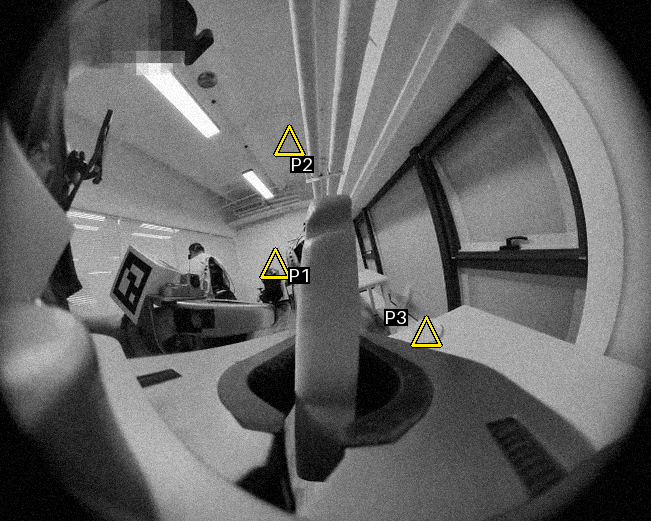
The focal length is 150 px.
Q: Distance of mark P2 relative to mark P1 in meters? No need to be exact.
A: about 3.2 m
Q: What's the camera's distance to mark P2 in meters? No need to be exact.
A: about 2.3 m
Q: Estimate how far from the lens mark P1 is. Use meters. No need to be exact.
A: about 4.4 m
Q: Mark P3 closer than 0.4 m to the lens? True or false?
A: false
